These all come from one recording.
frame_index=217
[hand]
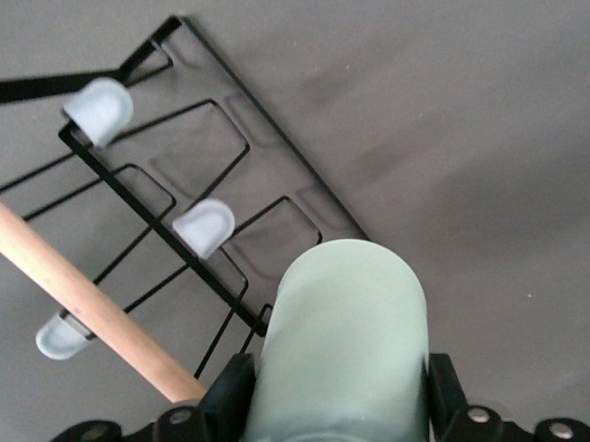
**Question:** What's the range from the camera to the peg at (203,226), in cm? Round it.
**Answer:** 19 centimeters

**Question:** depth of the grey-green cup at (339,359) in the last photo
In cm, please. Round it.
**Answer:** 14 centimeters

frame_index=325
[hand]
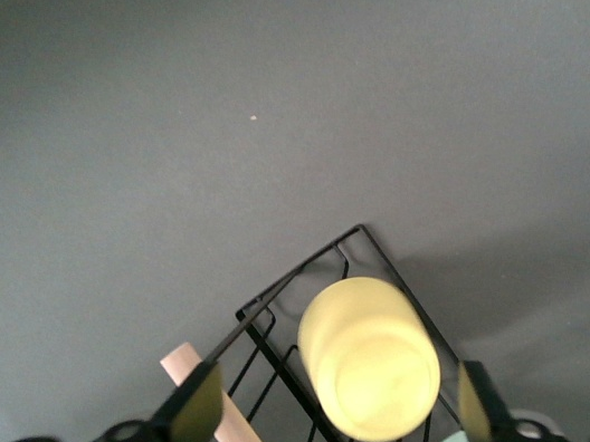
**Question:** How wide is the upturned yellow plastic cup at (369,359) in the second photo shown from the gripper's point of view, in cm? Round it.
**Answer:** 6 centimeters

